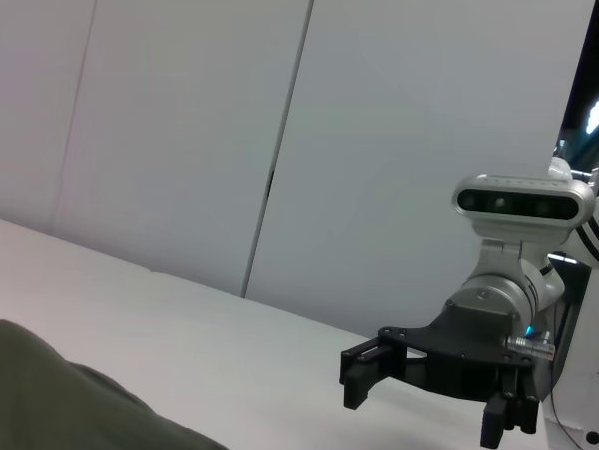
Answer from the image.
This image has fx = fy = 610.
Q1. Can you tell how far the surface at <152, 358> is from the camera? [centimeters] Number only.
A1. 55.8

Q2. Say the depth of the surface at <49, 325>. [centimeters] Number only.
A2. 57.9

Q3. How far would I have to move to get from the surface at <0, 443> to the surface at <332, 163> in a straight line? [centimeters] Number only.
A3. 68.0

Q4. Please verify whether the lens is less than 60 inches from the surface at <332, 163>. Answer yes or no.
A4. Yes

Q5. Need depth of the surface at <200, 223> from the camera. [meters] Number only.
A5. 0.946

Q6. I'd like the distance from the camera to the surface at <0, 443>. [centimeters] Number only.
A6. 25.8

